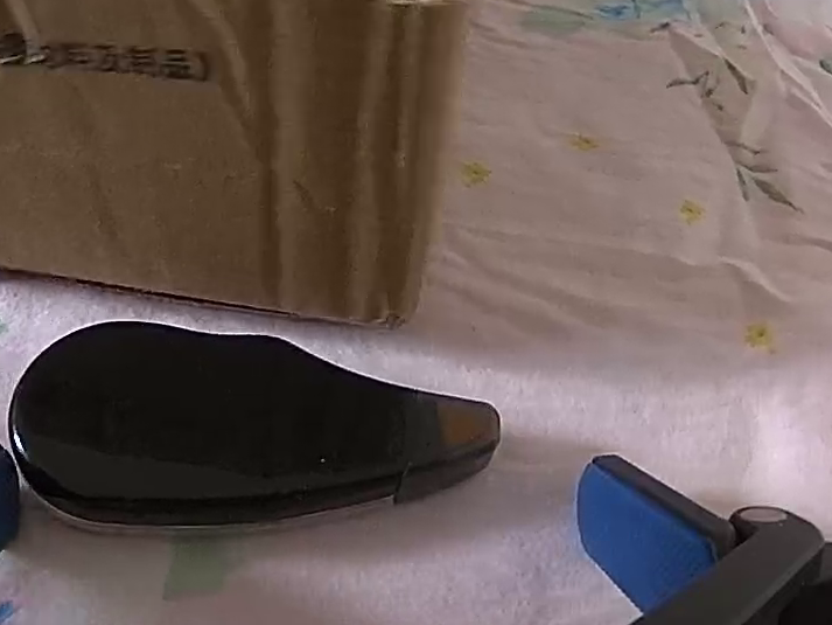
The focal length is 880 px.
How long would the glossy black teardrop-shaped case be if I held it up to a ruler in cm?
My estimate is 8.5 centimeters.
